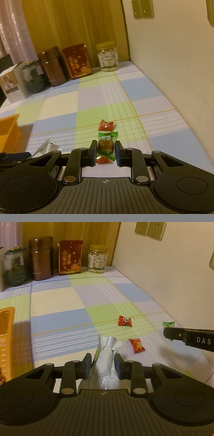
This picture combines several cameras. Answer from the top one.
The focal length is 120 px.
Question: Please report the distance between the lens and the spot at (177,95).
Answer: The image puts the spot at (177,95) at a depth of 30.8 centimeters.

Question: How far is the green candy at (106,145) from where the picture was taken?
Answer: The green candy at (106,145) lies at roughly 13.6 centimeters from the camera.

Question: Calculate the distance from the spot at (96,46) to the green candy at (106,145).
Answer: The direct distance between the spot at (96,46) and the green candy at (106,145) works out to 54.3 centimeters.

